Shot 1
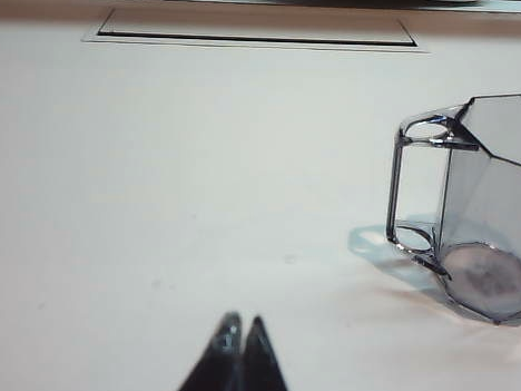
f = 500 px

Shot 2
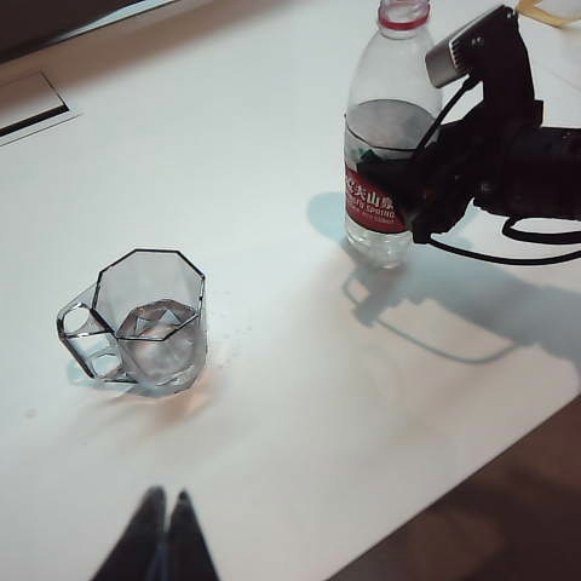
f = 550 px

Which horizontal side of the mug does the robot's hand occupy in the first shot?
left
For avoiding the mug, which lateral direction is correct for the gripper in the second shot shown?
right
